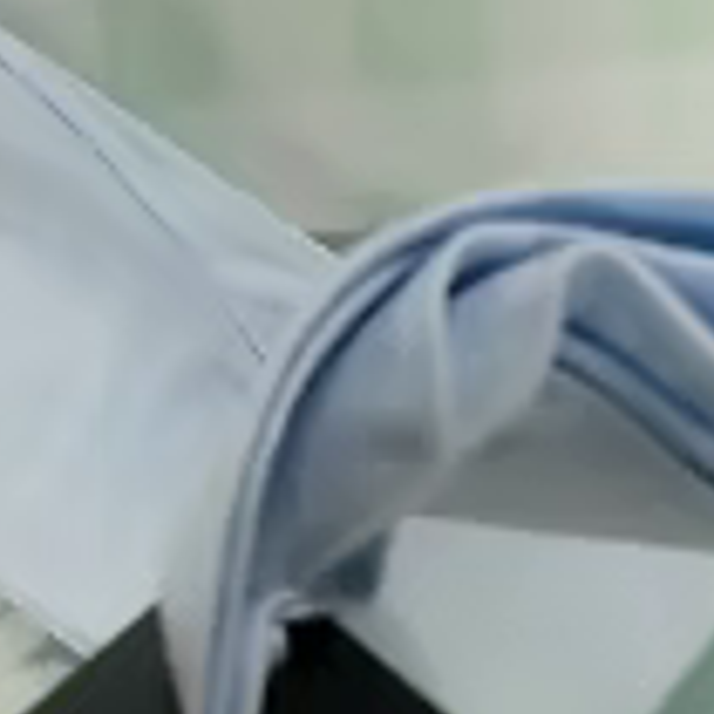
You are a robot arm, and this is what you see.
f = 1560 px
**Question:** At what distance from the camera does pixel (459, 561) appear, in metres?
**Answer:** Approximately 0.413 metres.

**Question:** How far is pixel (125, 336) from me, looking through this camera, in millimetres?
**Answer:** The depth is 430 millimetres.

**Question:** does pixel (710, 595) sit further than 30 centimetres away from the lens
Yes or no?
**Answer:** Yes.

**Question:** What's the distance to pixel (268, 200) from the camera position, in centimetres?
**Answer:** 44.2 centimetres from the camera.

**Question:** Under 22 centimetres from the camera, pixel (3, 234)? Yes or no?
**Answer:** No.

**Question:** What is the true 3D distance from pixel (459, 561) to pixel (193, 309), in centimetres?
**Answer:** Best guess: 9.8 centimetres.

